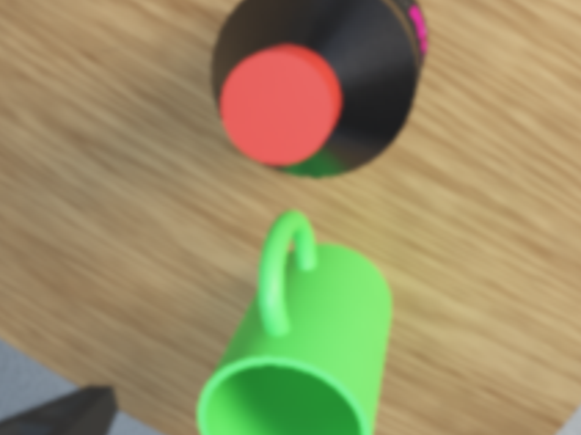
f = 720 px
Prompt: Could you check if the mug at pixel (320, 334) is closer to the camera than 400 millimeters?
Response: Yep

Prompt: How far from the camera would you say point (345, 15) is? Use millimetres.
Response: Judging by eye, point (345, 15) is 210 millimeters from the camera.

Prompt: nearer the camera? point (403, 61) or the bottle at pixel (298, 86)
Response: Looking at point (403, 61) and the bottle at pixel (298, 86), what sits nearer the lens is the bottle at pixel (298, 86).

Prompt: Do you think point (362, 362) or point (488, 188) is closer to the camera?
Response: Measured from the camera, the closer of point (362, 362) and point (488, 188) is point (362, 362).

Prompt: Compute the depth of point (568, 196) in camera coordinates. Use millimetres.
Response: Point (568, 196) sits 341 millimeters from the camera.

